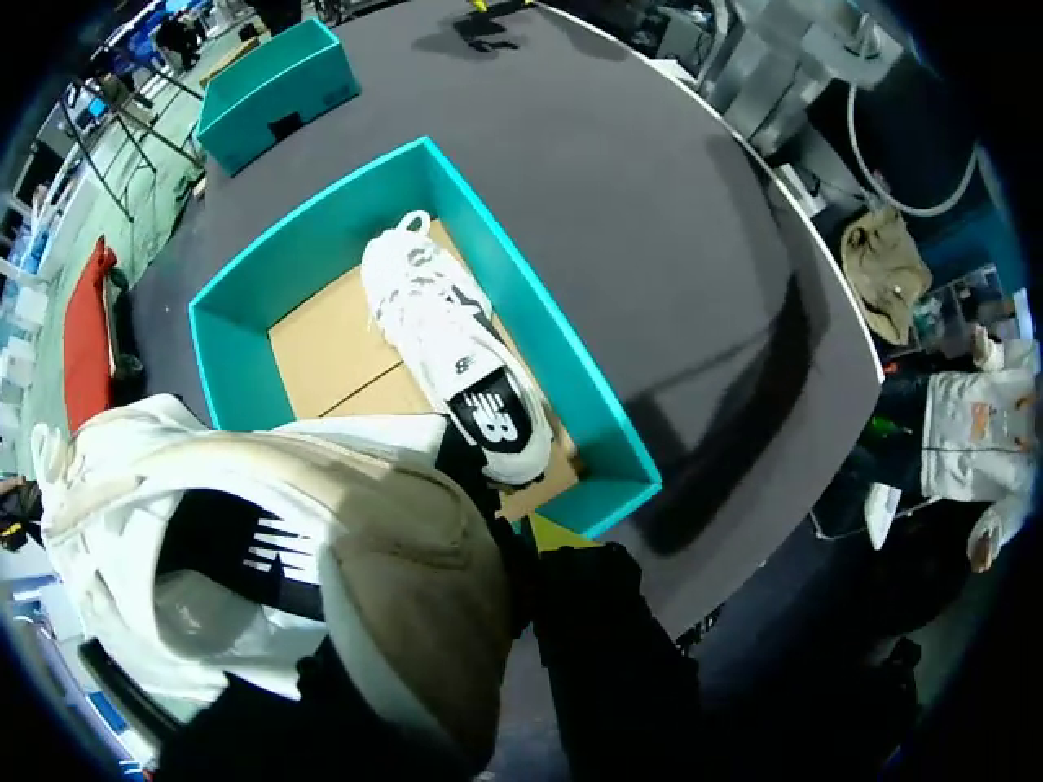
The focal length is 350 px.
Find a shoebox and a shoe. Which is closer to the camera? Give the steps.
Shoebox: pixel (290, 349), depth: about 36.3 cm
Shoe: pixel (429, 308), depth: about 28.5 cm
Depths: 28.5 < 36.3
Answer: shoe
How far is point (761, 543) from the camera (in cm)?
35.5
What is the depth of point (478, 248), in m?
0.304
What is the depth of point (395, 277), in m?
0.293
